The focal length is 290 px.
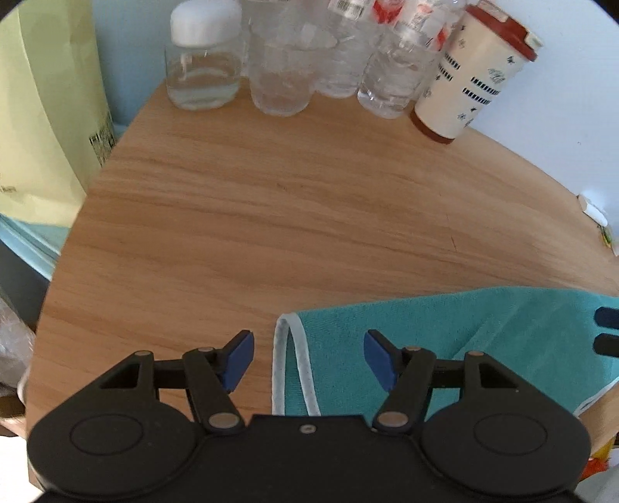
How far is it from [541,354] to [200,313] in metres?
0.341

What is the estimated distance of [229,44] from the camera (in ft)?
0.669

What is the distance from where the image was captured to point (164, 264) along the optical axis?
19.0cm

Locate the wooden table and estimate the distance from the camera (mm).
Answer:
[271,217], 226 mm

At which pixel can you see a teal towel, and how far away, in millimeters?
(445, 341), 216 millimeters

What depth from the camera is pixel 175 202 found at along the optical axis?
21.1 centimetres

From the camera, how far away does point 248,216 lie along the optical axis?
0.727ft

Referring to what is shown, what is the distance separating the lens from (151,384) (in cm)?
6.9

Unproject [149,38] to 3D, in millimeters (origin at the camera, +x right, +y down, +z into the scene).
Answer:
(-212, -288, 249)

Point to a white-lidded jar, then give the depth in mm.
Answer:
(203, 58), 203 mm

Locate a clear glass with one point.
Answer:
(281,77)

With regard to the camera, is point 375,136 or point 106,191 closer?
point 106,191

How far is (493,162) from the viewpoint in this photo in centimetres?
35.0

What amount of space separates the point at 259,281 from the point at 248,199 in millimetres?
70

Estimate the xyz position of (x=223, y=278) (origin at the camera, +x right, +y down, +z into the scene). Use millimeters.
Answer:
(-63, 14, 197)

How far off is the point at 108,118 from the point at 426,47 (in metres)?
0.339

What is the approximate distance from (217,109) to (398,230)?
0.219 meters

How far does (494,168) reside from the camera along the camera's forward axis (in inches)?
13.55

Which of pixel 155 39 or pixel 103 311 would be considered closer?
pixel 103 311

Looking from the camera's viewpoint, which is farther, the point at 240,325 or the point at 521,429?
the point at 240,325

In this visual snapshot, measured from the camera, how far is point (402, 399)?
0.066m
